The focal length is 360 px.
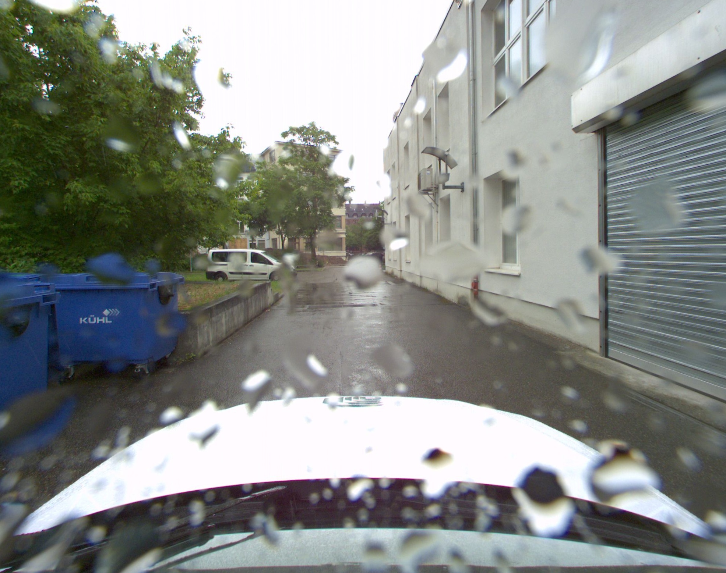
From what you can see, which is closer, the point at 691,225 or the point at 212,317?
the point at 691,225

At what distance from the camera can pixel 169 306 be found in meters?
4.67

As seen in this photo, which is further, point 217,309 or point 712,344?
point 217,309

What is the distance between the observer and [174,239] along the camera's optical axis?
11151 mm

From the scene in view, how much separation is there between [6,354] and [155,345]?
5.57 feet

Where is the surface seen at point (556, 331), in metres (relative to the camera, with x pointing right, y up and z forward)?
(3.33, -0.75, 6.43)

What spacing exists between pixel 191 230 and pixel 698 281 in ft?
33.0

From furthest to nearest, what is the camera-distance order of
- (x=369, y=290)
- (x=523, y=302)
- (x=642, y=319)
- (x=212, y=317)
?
1. (x=369, y=290)
2. (x=523, y=302)
3. (x=212, y=317)
4. (x=642, y=319)

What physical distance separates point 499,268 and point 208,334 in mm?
6893

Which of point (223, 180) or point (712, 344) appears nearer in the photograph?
point (712, 344)

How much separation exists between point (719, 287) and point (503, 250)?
569 cm

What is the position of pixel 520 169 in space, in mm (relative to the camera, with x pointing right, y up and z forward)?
(3141, 2328, 7174)

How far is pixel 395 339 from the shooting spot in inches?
257

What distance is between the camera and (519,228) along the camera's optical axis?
7272 millimetres

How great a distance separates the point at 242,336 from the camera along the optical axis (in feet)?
22.1

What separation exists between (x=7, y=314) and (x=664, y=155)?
6.66 metres

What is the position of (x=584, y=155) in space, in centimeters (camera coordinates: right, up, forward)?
(331, 196, 540)

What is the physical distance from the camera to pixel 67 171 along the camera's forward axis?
24.0 ft

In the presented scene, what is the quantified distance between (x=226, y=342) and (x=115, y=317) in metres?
2.25

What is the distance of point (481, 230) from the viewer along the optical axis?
9243mm

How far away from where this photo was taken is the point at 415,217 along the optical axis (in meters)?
15.4

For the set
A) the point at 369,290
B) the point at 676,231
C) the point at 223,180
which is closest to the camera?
the point at 676,231

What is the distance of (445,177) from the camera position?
9.77 meters
